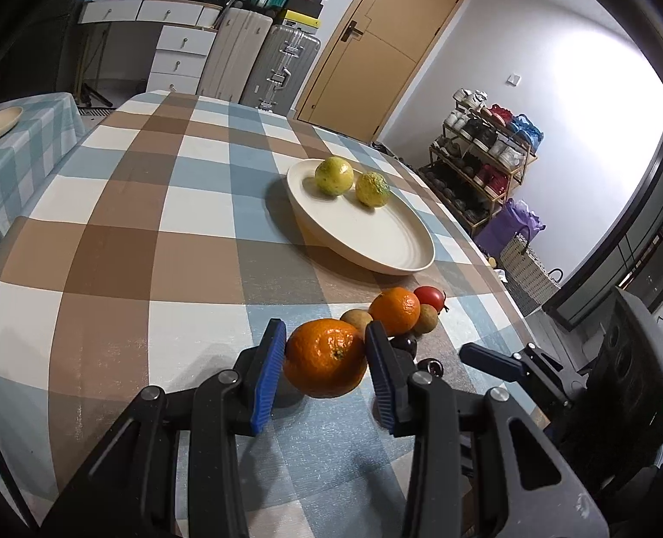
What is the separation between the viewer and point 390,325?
0.622ft

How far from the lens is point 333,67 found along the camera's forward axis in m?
1.872

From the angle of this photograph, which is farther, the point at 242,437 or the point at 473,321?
the point at 473,321

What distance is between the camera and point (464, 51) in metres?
1.675

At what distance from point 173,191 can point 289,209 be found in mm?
123

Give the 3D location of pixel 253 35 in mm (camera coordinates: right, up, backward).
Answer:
(-462, 1400, -1079)

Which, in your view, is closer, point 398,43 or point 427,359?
point 427,359

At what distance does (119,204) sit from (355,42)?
8.276 feet

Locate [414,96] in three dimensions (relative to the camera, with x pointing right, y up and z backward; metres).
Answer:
(0.898, 1.828, -2.292)

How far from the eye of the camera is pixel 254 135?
14.76 inches

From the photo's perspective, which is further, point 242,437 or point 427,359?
point 427,359

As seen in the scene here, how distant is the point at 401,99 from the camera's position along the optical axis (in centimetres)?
236.0

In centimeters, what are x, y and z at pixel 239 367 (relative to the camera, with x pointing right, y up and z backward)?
(-3.3, -3.6, -8.9)

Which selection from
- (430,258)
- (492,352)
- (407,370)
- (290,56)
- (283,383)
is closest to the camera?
(407,370)

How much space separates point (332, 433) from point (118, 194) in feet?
0.827

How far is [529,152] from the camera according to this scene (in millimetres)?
1186

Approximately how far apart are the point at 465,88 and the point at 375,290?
2.531 metres

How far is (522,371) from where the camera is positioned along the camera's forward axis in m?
0.155

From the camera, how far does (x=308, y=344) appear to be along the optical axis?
11.8 centimetres

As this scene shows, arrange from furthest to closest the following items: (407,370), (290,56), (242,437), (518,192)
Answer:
1. (518,192)
2. (290,56)
3. (242,437)
4. (407,370)

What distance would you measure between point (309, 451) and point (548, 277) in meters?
1.295

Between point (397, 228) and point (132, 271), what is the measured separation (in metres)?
0.315

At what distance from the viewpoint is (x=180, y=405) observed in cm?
6.7
